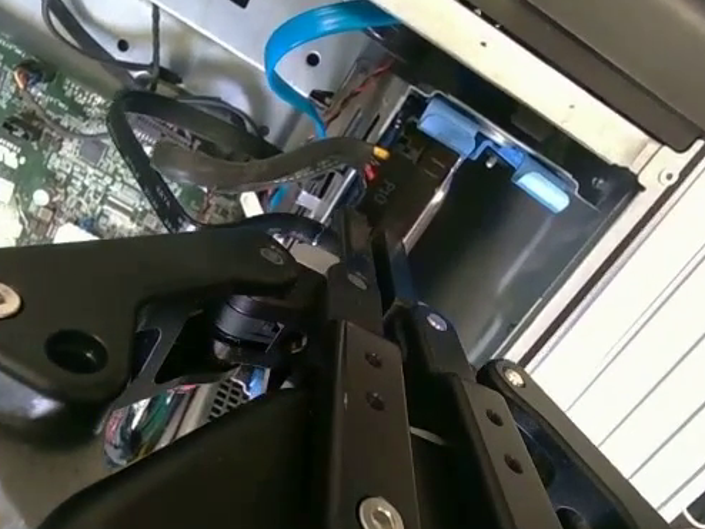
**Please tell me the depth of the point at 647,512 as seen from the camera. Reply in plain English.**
The camera is 8.8 centimetres from the point at 647,512.

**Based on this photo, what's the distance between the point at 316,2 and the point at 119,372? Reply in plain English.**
My estimate is 16.8 centimetres.

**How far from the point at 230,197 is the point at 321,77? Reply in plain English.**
Roughly 11.5 centimetres in a straight line.

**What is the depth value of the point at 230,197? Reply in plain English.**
Estimated at 30.5 centimetres.

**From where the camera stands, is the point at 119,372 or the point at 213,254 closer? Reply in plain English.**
The point at 119,372, I think.

